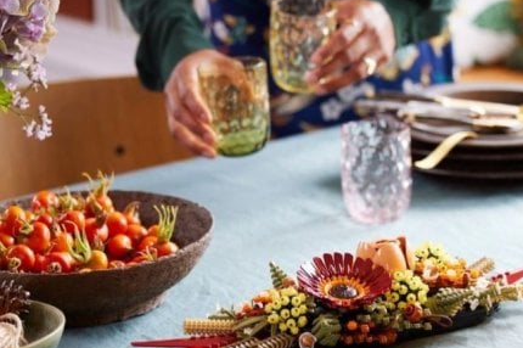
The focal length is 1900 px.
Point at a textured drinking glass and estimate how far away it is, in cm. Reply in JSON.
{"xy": [376, 169], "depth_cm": 198.3}
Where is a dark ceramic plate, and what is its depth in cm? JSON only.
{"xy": [510, 95], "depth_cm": 234.1}
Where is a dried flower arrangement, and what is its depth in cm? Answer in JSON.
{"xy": [352, 307], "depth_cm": 160.2}
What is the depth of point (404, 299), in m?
1.625
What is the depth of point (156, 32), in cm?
231.5
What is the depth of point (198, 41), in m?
2.254
